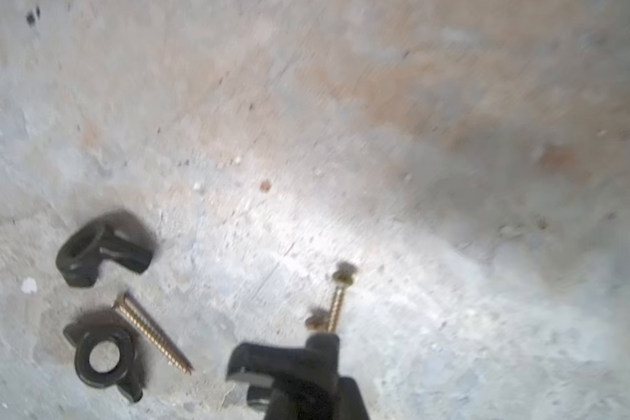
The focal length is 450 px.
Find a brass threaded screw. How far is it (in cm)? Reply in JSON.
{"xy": [123, 306], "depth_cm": 17.7}
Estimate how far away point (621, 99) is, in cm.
11.8
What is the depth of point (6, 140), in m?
0.176
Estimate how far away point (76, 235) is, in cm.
16.8
